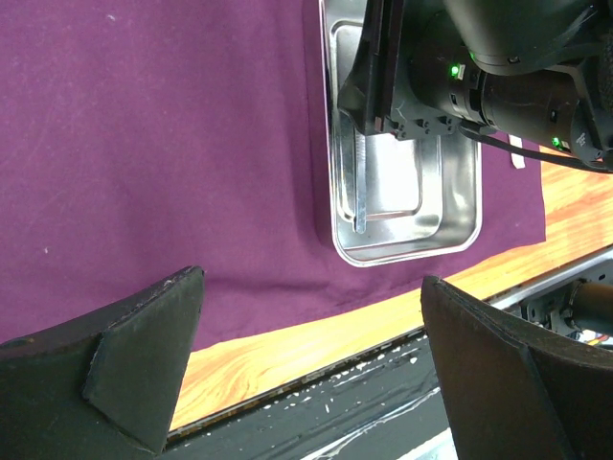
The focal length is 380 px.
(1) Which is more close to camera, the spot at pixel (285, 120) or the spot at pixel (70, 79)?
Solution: spot at pixel (70, 79)
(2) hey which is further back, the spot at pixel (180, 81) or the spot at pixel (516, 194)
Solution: spot at pixel (516, 194)
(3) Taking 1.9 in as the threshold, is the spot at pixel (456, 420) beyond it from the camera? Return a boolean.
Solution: true
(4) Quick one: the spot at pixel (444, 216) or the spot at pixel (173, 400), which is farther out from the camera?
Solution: spot at pixel (444, 216)
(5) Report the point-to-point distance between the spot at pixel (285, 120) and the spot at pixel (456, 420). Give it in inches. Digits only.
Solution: 10.0
